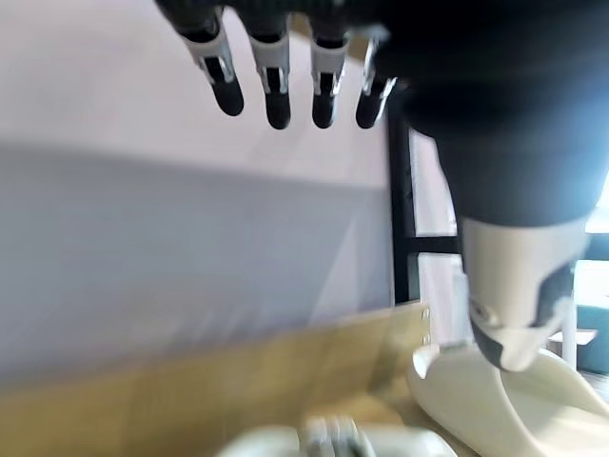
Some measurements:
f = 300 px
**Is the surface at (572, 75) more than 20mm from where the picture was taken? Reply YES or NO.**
YES

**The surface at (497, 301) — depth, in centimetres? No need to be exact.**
About 10cm

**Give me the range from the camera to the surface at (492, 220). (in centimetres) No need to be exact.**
About 8cm

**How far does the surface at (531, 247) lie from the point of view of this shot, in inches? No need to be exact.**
About 3in

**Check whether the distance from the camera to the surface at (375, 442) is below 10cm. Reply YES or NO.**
NO

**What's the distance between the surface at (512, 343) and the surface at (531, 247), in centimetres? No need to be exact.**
About 5cm

